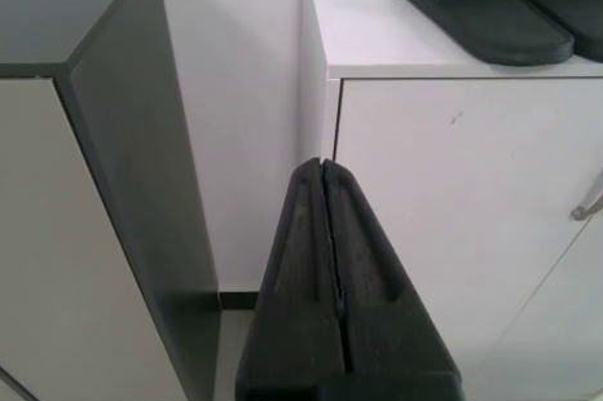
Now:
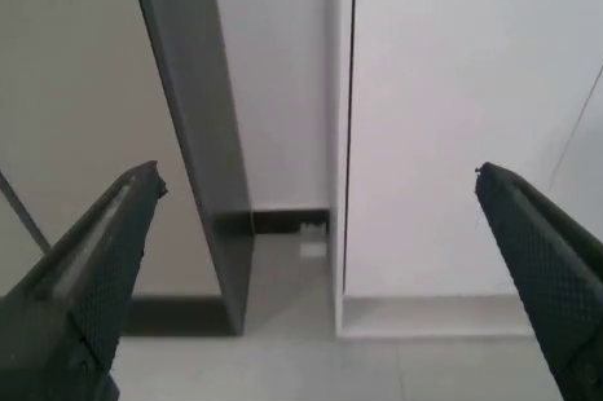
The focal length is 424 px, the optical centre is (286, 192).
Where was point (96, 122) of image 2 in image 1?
[66, 286]
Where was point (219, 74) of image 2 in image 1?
[188, 189]
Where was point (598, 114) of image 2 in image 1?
[540, 284]
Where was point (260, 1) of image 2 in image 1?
[231, 119]
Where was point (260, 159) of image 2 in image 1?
[227, 243]
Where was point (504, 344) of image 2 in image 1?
out of view
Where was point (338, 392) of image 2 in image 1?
out of view
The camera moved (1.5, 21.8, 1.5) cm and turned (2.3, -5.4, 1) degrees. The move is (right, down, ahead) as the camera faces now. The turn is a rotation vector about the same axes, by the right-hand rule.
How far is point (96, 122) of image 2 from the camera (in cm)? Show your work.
Match in image 1: (66, 286)
Lens distortion: small
With the camera's turn undone = (66, 286) rotated by (-2.3, 5.4, -1) degrees = (114, 303)
Shift in y = 303 − 122 = 181 px
Pixels from centre = 303 − 192 = 111 px
Depth = (focal length × move down − pixels from centre × move ahead) / shift = (424 × 21.8 − 111 × 1.5) / 181 = (9243.2 − 166.5) / 181 = 9076.7 / 181 = 50.1 cm
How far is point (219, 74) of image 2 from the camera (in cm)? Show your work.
Match in image 1: (188, 189)
Lens distortion: small
With the camera's turn undone = (188, 189) rotated by (-2.3, 5.4, -1) degrees = (229, 207)
Shift in y = 207 − 74 = 133 px
Pixels from centre = 207 − 192 = 15 px
Depth = (focal length × move down − pixels from centre × move ahead) / shift = (424 × 21.8 − 15 × 1.5) / 133 = (9243.2 − 22.5) / 133 = 9220.7 / 133 = 69.3 cm
